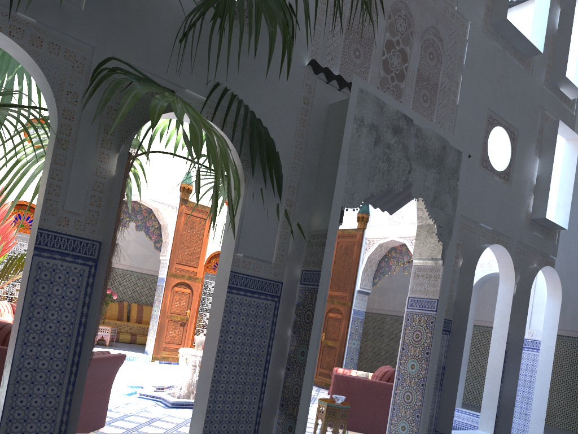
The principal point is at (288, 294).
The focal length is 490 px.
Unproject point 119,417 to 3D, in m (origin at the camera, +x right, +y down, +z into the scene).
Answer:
(-1.32, 0.95, 3.85)

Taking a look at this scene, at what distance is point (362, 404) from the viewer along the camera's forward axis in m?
4.72

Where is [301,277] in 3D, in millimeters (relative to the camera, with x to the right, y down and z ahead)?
(81, -115, 3161)

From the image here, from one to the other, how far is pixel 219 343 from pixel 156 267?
7365mm

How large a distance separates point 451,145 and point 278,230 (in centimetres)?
151

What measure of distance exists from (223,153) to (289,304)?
1177mm

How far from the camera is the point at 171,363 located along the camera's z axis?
7.63 metres

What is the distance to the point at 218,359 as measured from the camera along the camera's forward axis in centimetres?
283

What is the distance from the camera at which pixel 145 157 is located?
283 inches

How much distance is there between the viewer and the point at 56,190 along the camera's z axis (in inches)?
89.2

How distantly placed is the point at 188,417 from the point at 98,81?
293 centimetres

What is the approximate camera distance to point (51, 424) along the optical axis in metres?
2.31

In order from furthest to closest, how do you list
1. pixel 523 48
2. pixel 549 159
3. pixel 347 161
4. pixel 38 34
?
pixel 549 159
pixel 523 48
pixel 347 161
pixel 38 34

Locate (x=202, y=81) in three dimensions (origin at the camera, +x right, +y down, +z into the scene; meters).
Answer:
(-0.47, -1.15, 2.66)

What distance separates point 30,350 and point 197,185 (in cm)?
108

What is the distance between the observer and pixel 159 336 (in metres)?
7.42

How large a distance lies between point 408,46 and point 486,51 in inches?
41.0

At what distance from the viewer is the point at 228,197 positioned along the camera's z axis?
224 centimetres

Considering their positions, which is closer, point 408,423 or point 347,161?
point 347,161

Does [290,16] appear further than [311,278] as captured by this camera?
No

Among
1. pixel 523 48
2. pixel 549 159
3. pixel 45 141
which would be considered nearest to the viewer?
pixel 45 141

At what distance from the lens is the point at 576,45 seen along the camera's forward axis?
215 inches

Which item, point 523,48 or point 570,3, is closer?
point 523,48
